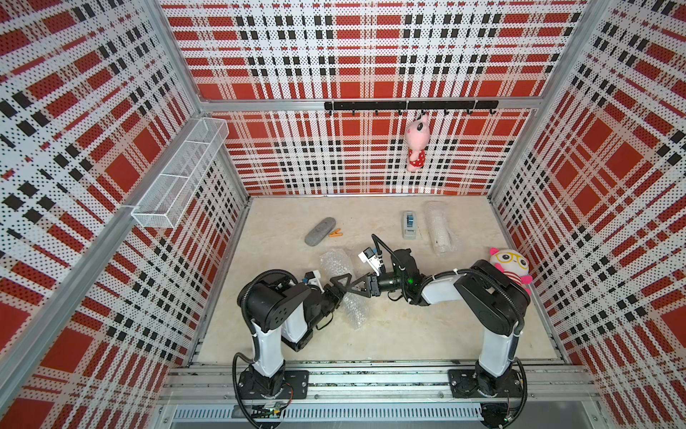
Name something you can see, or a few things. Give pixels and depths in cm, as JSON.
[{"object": "grey tape dispenser", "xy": [409, 218], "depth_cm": 108.1}, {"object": "pink hanging plush toy", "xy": [416, 137], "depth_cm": 92.4}, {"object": "aluminium base rail", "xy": [210, 396], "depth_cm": 73.3}]
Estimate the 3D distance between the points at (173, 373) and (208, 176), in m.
0.664
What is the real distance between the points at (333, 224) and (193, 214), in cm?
50.7
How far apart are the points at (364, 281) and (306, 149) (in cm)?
61.5
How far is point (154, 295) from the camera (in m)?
0.726
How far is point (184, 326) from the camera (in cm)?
84.7
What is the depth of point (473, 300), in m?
0.512
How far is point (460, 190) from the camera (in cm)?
126.2
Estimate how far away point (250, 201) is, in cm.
125.7
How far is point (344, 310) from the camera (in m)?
0.825
